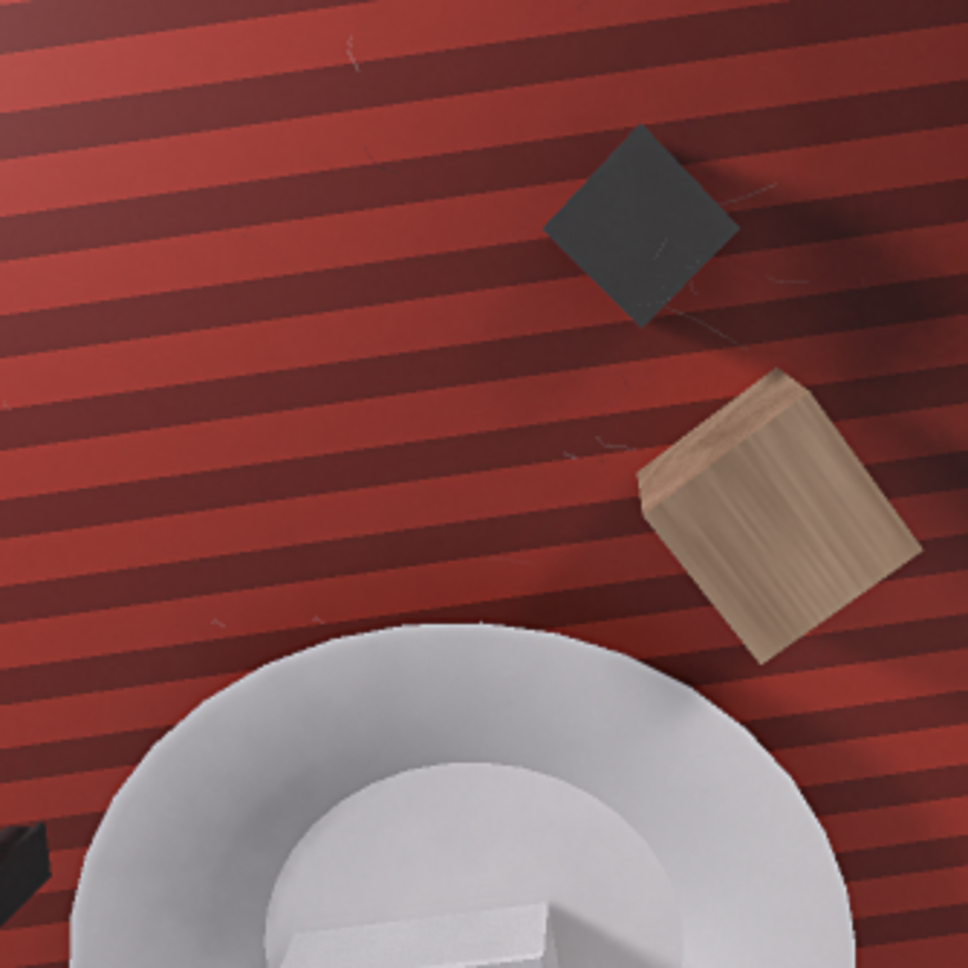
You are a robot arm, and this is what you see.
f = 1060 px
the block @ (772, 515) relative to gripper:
34 mm right; 23 mm up; 68 mm forward
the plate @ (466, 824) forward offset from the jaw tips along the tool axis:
101 mm
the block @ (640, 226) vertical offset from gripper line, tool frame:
71 mm up
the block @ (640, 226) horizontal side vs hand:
Right
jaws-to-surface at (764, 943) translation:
38 mm right; 76 mm down; 96 mm forward
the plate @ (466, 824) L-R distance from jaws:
25 mm left
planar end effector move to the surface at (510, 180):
12 mm left; 80 mm up
